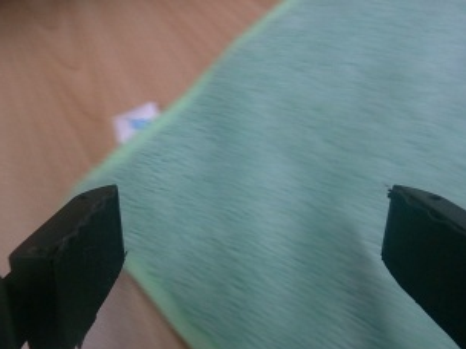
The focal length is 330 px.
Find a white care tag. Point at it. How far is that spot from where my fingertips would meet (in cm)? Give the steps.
Where the fingertips would meet: pixel (249, 202), depth ≈ 11.2 cm
White care tag: pixel (129, 123), depth ≈ 15.5 cm
Forward = object depth − fingertip depth = 15.5 − 11.2 = 4.3 cm
Right of the fingertips ≈ -5.2 cm
Down from the fingertips ≈ -3.5 cm
Distance = √(forward² + right² + down²) = √(4.3² + (-5.2)² + (-3.5)²) = 7.6 cm
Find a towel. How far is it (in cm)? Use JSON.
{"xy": [368, 95], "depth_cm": 14.9}
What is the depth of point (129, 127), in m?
0.154
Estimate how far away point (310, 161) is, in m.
0.137
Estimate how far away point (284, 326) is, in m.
0.111
